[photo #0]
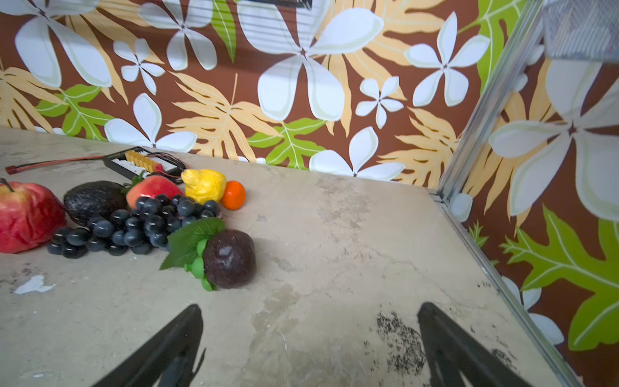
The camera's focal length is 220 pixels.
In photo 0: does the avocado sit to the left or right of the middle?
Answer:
left
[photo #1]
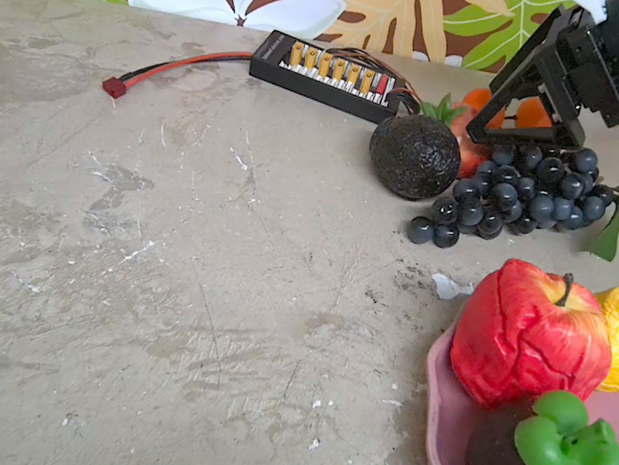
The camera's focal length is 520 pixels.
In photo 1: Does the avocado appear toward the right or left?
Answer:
right
